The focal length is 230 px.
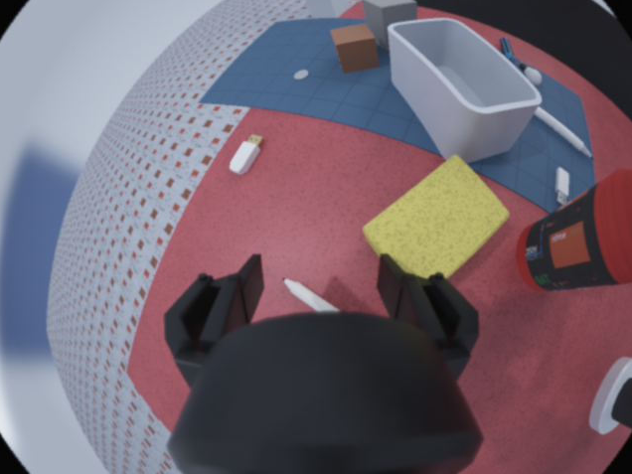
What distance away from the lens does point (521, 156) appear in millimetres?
148

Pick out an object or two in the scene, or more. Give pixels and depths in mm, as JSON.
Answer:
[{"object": "coin", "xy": [301, 75], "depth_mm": 238}, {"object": "USB stick", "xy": [561, 187], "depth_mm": 123}, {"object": "cube", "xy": [355, 48], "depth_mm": 187}, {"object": "plug", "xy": [245, 154], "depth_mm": 219}, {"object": "sponge", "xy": [438, 222], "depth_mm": 129}, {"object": "bin", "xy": [471, 79], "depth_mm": 162}]

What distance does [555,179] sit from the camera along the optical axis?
0.432 feet

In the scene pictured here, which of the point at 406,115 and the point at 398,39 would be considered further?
the point at 406,115

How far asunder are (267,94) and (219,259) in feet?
0.677

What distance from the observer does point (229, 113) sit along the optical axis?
1.242 metres

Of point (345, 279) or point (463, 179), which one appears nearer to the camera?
point (463, 179)

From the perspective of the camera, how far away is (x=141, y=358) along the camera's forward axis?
22.0cm

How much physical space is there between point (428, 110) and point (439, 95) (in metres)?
0.029

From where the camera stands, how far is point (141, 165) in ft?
4.786

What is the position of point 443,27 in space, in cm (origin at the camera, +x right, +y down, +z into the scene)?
(12.8, -21.0, 13.7)

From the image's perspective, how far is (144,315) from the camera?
0.756ft

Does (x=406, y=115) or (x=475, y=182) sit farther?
(x=406, y=115)

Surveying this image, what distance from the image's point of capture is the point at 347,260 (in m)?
0.178

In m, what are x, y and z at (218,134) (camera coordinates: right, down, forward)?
(-0.592, -0.618, 1.217)

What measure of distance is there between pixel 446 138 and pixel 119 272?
1935 millimetres

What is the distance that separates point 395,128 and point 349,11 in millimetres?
311

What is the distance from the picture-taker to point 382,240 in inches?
5.38
